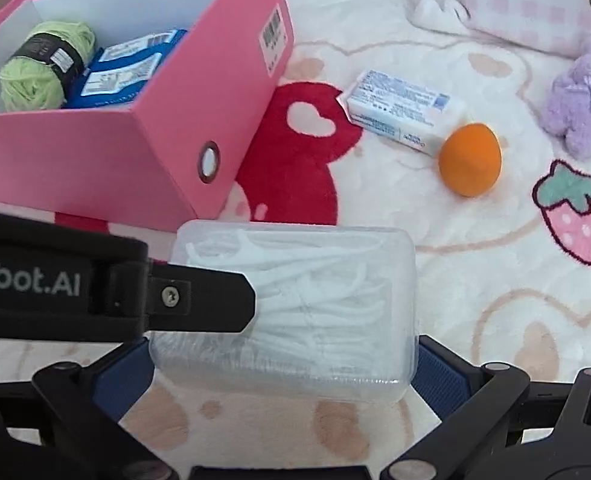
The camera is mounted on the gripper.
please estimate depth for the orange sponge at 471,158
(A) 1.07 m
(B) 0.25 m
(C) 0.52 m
(B)

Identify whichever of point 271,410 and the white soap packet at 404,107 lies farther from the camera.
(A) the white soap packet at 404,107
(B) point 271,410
(A)

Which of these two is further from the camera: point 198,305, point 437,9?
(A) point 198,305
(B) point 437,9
(B)

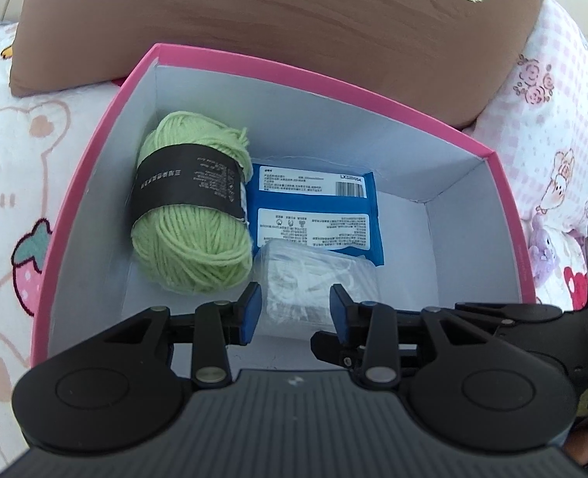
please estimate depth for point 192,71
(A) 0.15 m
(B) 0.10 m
(A)

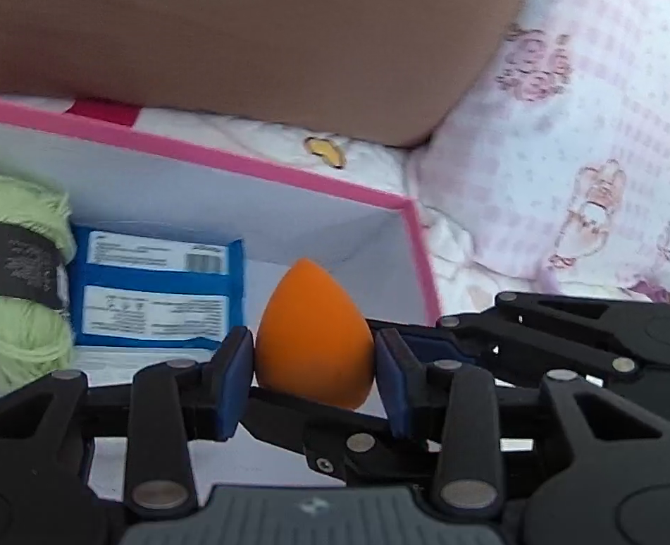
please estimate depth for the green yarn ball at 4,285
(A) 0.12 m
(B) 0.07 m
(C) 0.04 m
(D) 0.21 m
(D)

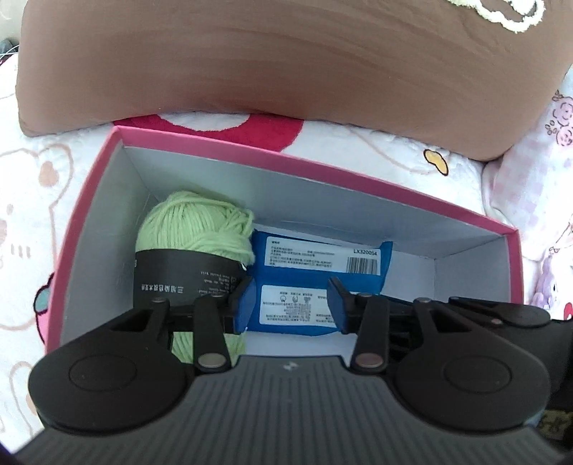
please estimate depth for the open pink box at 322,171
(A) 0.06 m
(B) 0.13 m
(B)

